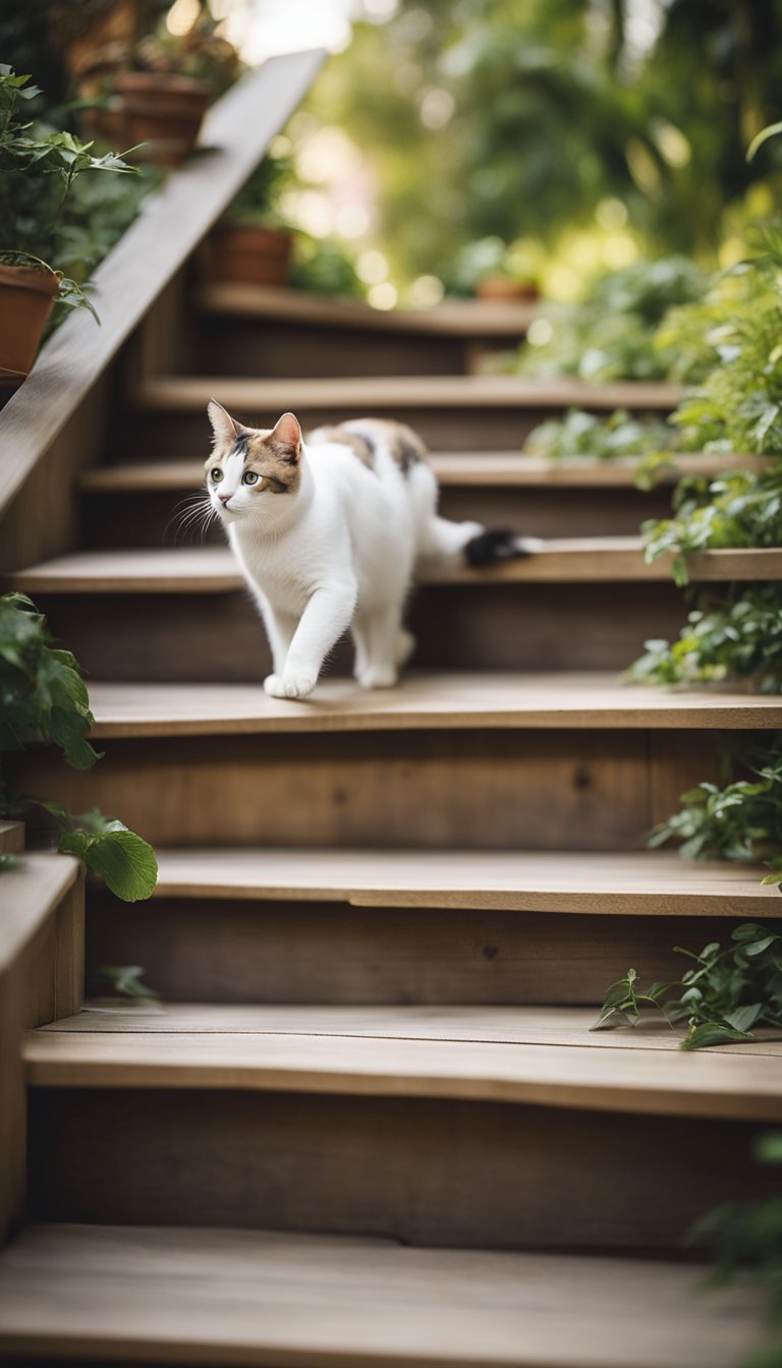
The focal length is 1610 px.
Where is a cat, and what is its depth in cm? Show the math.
Pixel: (334, 539)
Opposite edges: (214, 400), (411, 654)
Size in the image = √((411 − 214)² + (654 − 400)²) = 321 px
Actual size ≈ 40.3 cm
Depth = focal length × actual size ÷ size in the image = 1610 × 40.3 ÷ 321 = 202.1 cm
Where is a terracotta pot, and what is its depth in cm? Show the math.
Pixel: (161, 114)
Opposite edges: (125, 71), (191, 150)
Size in the image = √((191 − 125)² + (150 − 71)²) = 103 px
Actual size ≈ 17.2 cm
Depth = focal length × actual size ÷ size in the image = 1610 × 17.2 ÷ 103 = 268.9 cm
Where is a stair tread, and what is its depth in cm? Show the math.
Pixel: (445, 473)
Opposite edges: (78, 479), (758, 462)
Size in the image = √((758 − 78)² + (479 − 462)²) = 680 px
Actual size ≈ 98.2 cm
Depth = focal length × actual size ÷ size in the image = 1610 × 98.2 ÷ 680 = 232.5 cm
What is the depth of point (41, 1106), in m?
1.709
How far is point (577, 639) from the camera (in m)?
2.230
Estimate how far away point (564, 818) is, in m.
2.007
